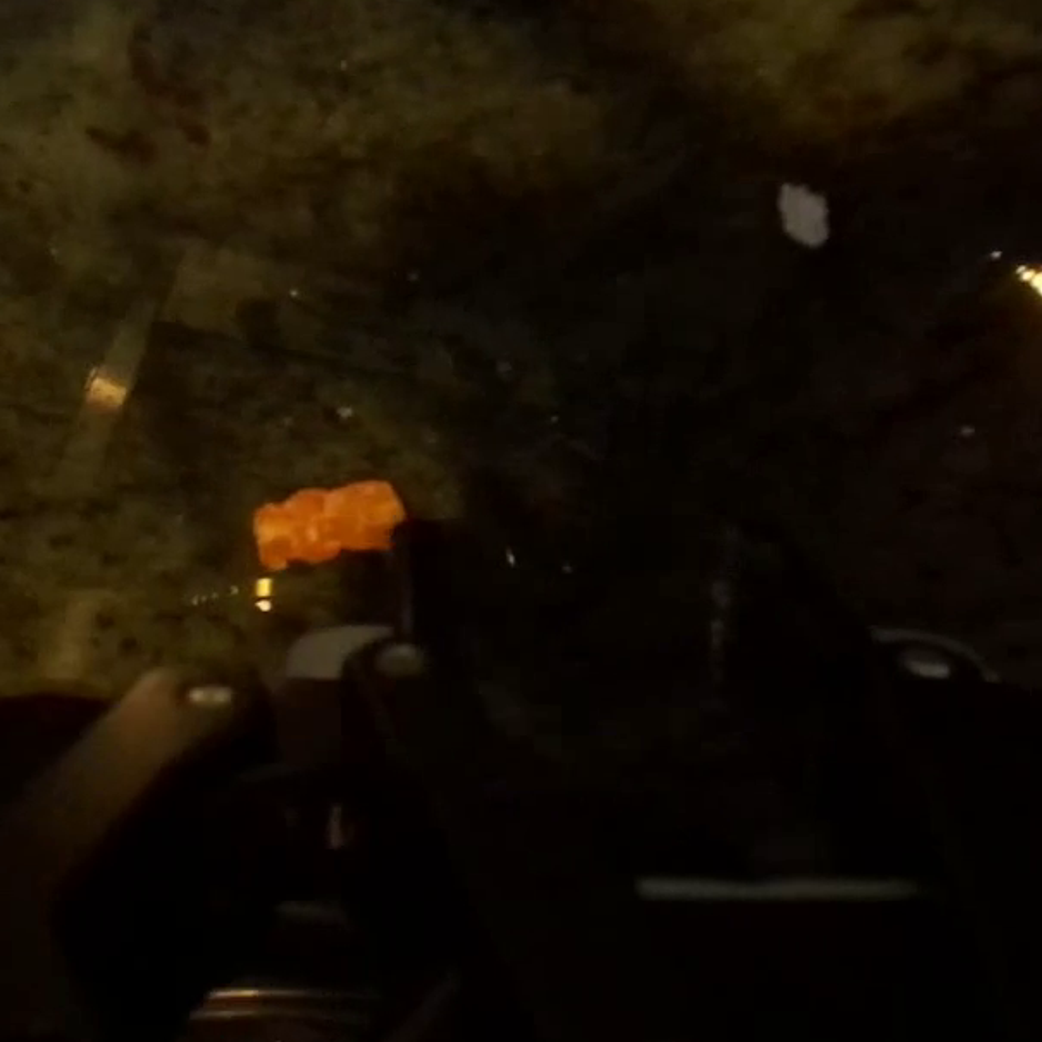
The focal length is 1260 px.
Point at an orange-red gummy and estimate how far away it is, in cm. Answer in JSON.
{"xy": [321, 522], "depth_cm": 23.0}
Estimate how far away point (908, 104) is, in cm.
19.6
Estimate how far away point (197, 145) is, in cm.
20.4
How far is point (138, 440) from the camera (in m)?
0.23
